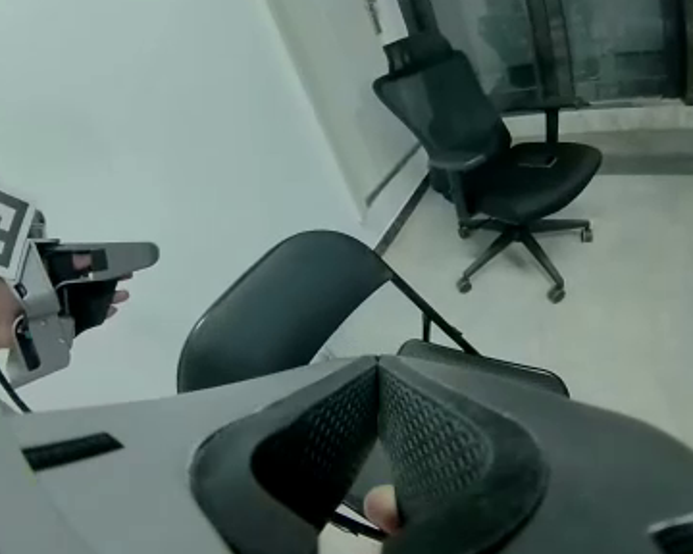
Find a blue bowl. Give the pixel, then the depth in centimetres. I don't see the blue bowl anywhere in the frame.
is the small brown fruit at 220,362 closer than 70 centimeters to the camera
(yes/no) I can't answer that: there isn't a small brown fruit in the photo.
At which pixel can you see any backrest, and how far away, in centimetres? 276,304, 49.6 centimeters
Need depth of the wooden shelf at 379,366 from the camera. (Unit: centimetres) The camera can't see the wooden shelf from here.
